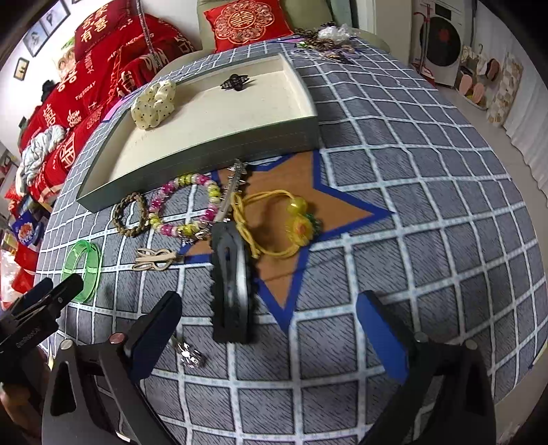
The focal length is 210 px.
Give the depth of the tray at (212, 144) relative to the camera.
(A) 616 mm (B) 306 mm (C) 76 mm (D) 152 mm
D
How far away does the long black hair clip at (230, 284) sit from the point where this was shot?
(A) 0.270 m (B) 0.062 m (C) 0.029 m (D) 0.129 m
D
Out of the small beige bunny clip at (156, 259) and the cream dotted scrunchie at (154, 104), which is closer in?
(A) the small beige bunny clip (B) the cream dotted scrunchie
A
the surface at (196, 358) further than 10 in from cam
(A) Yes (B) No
B
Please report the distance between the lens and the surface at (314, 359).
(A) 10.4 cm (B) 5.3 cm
A
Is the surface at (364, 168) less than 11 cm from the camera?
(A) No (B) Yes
A
